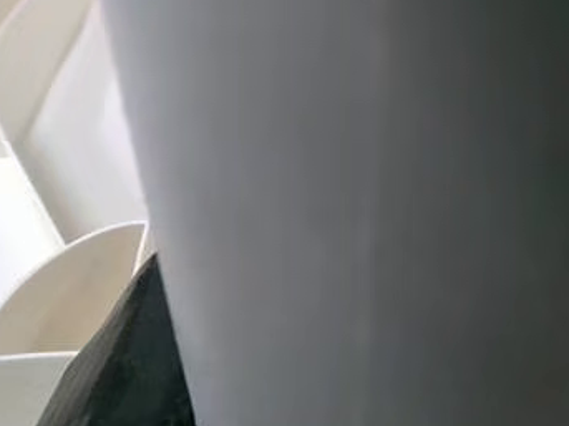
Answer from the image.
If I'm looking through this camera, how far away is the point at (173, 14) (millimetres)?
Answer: 51 mm
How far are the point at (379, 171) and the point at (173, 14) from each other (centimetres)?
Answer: 2.0 cm
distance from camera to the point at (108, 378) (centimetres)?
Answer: 6.4 cm
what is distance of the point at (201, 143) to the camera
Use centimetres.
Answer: 5.6 cm
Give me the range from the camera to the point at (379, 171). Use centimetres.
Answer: 5.0 cm
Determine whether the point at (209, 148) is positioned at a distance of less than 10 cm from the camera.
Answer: yes
